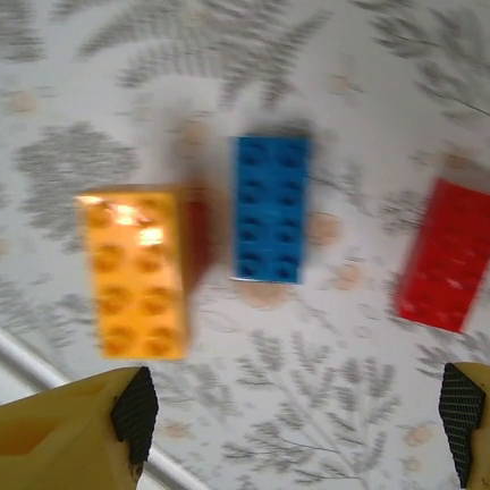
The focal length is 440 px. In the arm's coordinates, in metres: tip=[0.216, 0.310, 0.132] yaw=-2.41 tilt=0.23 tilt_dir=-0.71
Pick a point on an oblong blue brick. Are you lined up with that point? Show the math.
Oblong blue brick: pixel (270, 210)
Where the gripper would land: (302, 251)
Offset right in the image ~ -0.014 m
Offset up in the image ~ 0.018 m
Image right, in the arm's axes = (cos(yaw), sin(yaw)) = (cos(-2.41), sin(-2.41)) = (-0.744, -0.668)
Image up, in the arm's axes = (-sin(yaw), cos(yaw)) = (0.668, -0.744)
Move = offset right * image right + offset up * image up = -0.014 * (-0.744, -0.668) + 0.018 * (0.668, -0.744) = (0.022, -0.004) m
Target = tip + move = (0.216, 0.310) + (0.022, -0.004) = (0.238, 0.306) m
Length of the move = sqrt(0.022**2 + (-0.004)**2) = 0.022 m
Lined up (within 0.02 m)? 0.022 >= 0.02, so no
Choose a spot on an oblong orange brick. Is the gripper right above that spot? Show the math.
Oblong orange brick: pixel (137, 275)
Where the gripper would land: (302, 251)
Offset right in the image ~ -0.058 m
Offset up in the image ~ 0.003 m
Image right, in the arm's axes = (cos(yaw), sin(yaw)) = (cos(-2.41), sin(-2.41)) = (-0.744, -0.668)
Image up, in the arm's axes = (-sin(yaw), cos(yaw)) = (0.668, -0.744)
Move = offset right * image right + offset up * image up = -0.058 * (-0.744, -0.668) + 0.003 * (0.668, -0.744) = (0.045, 0.037) m
Target = tip + move = (0.216, 0.310) + (0.045, 0.037) = (0.261, 0.347) m
Length of the move = sqrt(0.045**2 + 0.037**2) = 0.058 m
Lined up (within 0.02 m)? 0.058 >= 0.02, so no
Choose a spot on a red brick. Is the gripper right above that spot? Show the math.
Red brick: pixel (452, 255)
Where the gripper would land: (302, 251)
Offset right in the image ~ 0.065 m
Offset up in the image ~ -0.003 m
Image right, in the arm's axes = (cos(yaw), sin(yaw)) = (cos(-2.41), sin(-2.41)) = (-0.744, -0.668)
Image up, in the arm's axes = (-sin(yaw), cos(yaw)) = (0.668, -0.744)
Move = offset right * image right + offset up * image up = 0.065 * (-0.744, -0.668) + (-0.003) * (0.668, -0.744) = (-0.050, -0.041) m
Target = tip + move = (0.216, 0.310) + (-0.050, -0.041) = (0.166, 0.269) m
Length of the move = sqrt((-0.050)**2 + (-0.041)**2) = 0.065 m
Lined up (within 0.02 m)? 0.065 >= 0.02, so no
